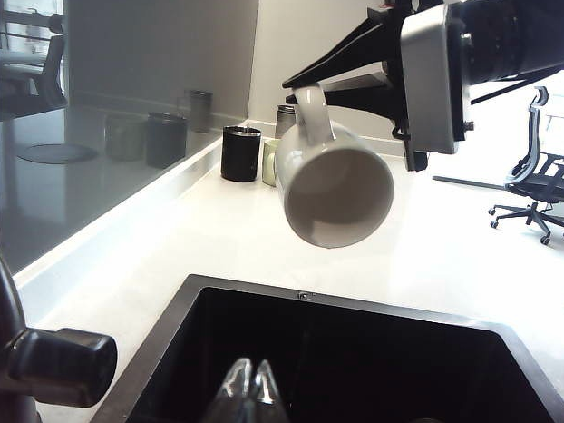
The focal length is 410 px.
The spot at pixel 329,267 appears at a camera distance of 23.4 in.
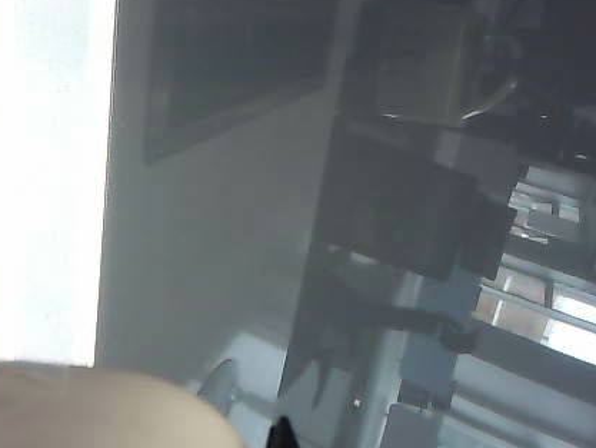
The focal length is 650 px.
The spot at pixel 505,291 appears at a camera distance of 12.3 in.
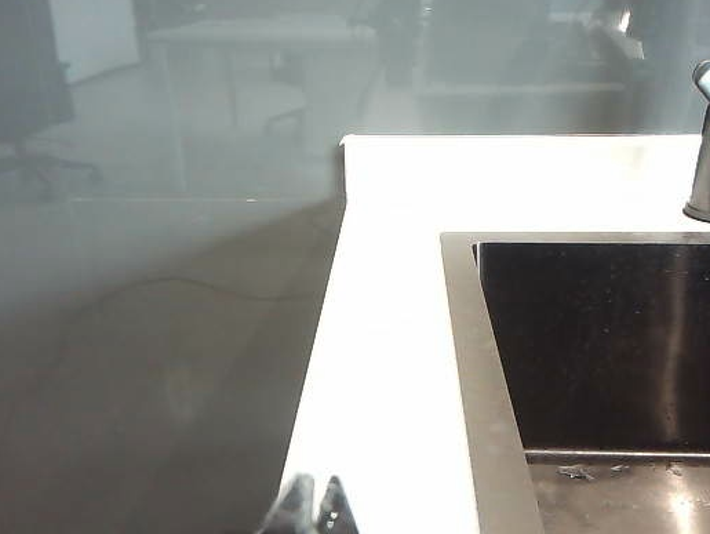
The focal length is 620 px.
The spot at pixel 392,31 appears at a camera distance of 22.8 in.
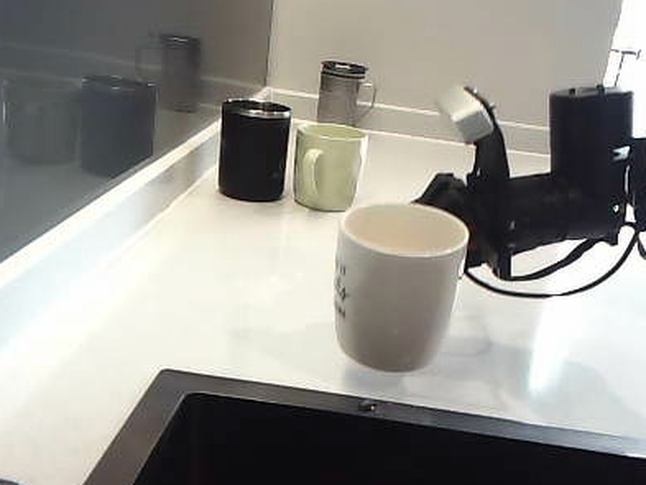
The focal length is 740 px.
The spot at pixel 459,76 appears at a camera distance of 53.8 in.
